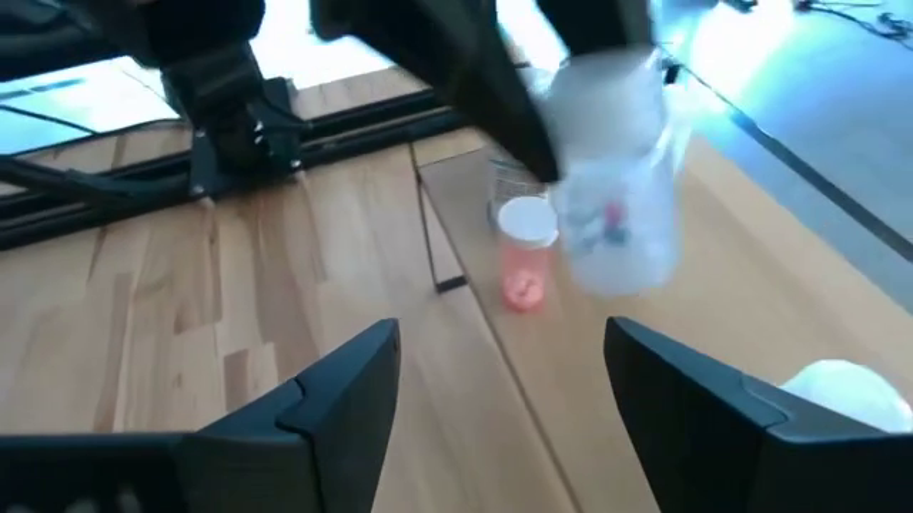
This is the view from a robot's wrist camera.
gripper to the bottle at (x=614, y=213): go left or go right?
right

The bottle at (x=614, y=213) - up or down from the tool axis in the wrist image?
up

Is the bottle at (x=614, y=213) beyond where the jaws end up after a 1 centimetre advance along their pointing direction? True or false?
true

